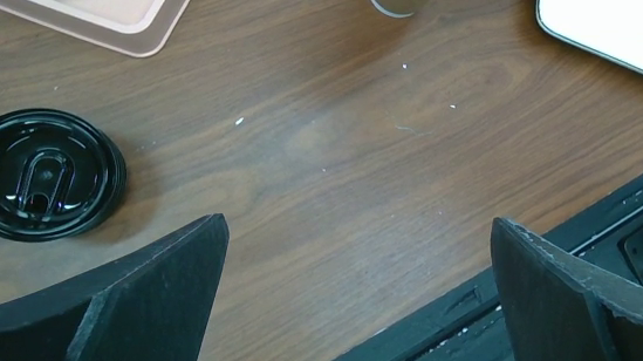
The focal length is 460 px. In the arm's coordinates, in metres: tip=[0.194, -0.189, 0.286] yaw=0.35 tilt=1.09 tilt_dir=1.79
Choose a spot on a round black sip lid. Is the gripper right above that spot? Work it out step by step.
Round black sip lid: at (53, 174)
Spot straight below the gripper: (292, 246)
Gap right in the picture: about -0.173 m
Gap up in the picture: about 0.046 m
Picture right, in the arm's axes = (cos(yaw), sin(yaw)) = (cos(0.35), sin(0.35)) = (0.939, 0.343)
Picture up, in the arm's axes = (-sin(yaw), cos(yaw)) = (-0.343, 0.939)
Move = gap right * picture right + gap up * picture up = -0.173 * (0.939, 0.343) + 0.046 * (-0.343, 0.939) = (-0.178, -0.016) m
Goal = tip + move = (0.194, -0.189) + (-0.178, -0.016) = (0.016, -0.205) m
Distance to move = sqrt((-0.178)^2 + (-0.016)^2) = 0.179 m
Lined up (within 0.02 m)? 0.179 >= 0.02, so no
